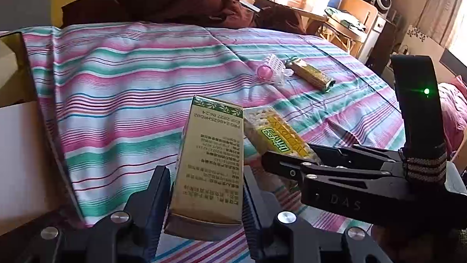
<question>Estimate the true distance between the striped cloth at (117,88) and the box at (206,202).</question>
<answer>around 216 mm</answer>
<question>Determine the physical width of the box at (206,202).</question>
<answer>around 30 mm</answer>
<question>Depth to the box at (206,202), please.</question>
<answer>around 93 mm</answer>
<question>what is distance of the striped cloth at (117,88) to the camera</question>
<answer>around 272 mm</answer>
